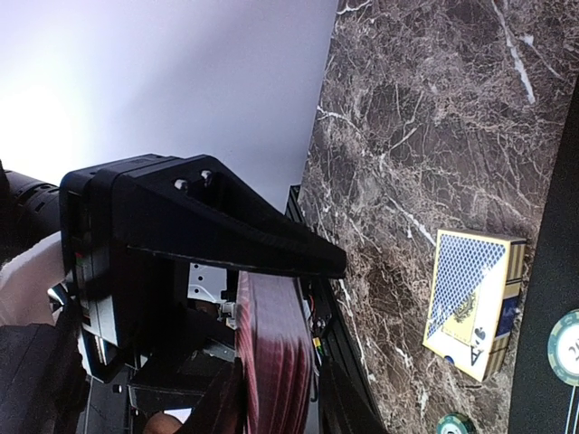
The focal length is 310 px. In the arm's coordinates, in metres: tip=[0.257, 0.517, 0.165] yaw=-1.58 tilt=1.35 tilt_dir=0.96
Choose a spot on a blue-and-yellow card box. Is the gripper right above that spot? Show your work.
Blue-and-yellow card box: pixel (477, 278)
Going straight down, the gripper lands at: (282, 374)
Offset right in the picture: about -0.032 m, after correcting for the viewing angle (in raw pixels, the point is right of the landing spot)
Offset up in the picture: about 0.024 m
Picture right, in the arm's axes = (cos(yaw), sin(yaw)) = (cos(-1.58), sin(-1.58)) = (-0.009, -1.000)
Picture up, in the arm's axes = (-sin(yaw), cos(yaw)) = (1.000, -0.009)
Move = offset right * picture right + offset up * picture up = -0.032 * (-0.009, -1.000) + 0.024 * (1.000, -0.009) = (0.024, 0.032) m
Target = tip + move = (0.257, 0.517) + (0.024, 0.032) = (0.281, 0.549) m
Distance to move = sqrt(0.024^2 + 0.032^2) = 0.040 m
Lined up (within 0.02 m)? 0.040 >= 0.02, so no
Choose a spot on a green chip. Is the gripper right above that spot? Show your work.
Green chip: pixel (455, 422)
Going straight down, the gripper lands at: (282, 374)
Offset right in the picture: about -0.055 m, after correcting for the viewing angle (in raw pixels, the point is right of the landing spot)
Offset up in the picture: about -0.091 m
Picture right, in the arm's axes = (cos(yaw), sin(yaw)) = (cos(-1.58), sin(-1.58)) = (-0.009, -1.000)
Picture up, in the arm's axes = (-sin(yaw), cos(yaw)) = (1.000, -0.009)
Move = offset right * picture right + offset up * picture up = -0.055 * (-0.009, -1.000) + (-0.091) * (1.000, -0.009) = (-0.091, 0.056) m
Target = tip + move = (0.257, 0.517) + (-0.091, 0.056) = (0.166, 0.573) m
Distance to move = sqrt((-0.091)^2 + 0.056^2) = 0.107 m
Lined up (within 0.02 m)? 0.107 >= 0.02, so no
